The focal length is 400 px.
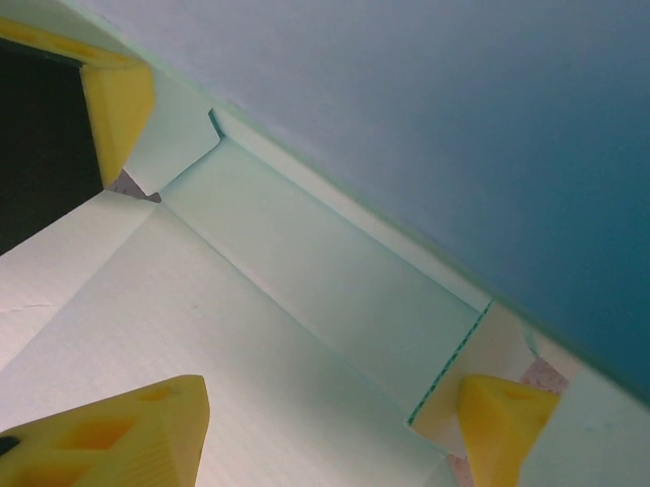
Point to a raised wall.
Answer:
(457, 113)

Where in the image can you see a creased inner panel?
(306, 275)

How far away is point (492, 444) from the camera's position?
77 mm

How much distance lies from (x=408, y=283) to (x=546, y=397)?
7.9 cm

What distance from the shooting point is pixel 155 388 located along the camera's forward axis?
0.273ft

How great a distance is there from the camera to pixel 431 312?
0.149 m

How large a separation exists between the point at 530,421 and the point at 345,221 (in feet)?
0.348

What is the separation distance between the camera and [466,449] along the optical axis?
89mm

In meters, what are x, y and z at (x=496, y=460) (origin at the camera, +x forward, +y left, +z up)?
(0.075, -0.032, -0.040)

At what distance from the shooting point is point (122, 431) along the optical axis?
0.234 ft

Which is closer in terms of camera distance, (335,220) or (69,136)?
(69,136)

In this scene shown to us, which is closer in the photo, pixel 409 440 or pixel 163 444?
pixel 163 444

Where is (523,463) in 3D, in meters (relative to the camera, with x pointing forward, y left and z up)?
(0.064, -0.032, -0.035)

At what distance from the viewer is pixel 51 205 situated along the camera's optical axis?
10.7 cm

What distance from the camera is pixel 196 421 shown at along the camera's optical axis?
87mm

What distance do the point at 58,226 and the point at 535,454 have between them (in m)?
0.195

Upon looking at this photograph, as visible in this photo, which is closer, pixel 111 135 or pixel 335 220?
pixel 111 135

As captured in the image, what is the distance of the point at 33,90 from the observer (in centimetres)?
8.7
